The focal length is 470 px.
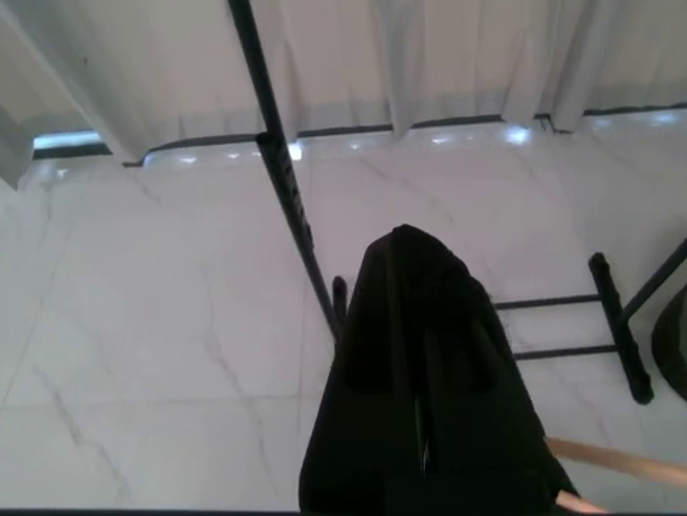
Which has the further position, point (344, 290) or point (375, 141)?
point (375, 141)

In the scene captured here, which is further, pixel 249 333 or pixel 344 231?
pixel 344 231

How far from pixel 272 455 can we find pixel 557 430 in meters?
0.66

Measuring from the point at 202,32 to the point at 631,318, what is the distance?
4.598 ft

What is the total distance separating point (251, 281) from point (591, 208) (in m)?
1.03

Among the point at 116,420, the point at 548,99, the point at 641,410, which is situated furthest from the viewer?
the point at 548,99

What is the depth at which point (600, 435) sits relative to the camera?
103.0cm

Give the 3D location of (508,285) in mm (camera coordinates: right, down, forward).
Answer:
(456, 77, 1259)

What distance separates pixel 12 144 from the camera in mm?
1559

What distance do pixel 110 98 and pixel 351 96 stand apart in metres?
0.75

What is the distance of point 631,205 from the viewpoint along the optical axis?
4.423 feet

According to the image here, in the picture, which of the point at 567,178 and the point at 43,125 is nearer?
the point at 567,178

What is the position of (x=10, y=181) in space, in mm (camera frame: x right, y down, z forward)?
(-1111, -257, 1590)

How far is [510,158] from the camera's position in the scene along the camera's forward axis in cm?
149.6

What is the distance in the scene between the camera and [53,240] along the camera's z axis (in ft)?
4.92

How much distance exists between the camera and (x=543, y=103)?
58.79 inches

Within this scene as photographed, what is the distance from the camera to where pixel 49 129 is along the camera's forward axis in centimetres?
161.8

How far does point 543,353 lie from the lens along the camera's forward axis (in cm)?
114.3

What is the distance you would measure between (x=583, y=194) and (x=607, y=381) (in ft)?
1.92

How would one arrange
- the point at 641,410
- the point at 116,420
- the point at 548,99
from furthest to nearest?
the point at 548,99
the point at 116,420
the point at 641,410

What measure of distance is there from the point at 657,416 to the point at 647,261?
16.92 inches

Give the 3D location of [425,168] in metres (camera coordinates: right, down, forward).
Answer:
(0.272, -0.292, 1.513)

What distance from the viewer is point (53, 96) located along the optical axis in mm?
1494
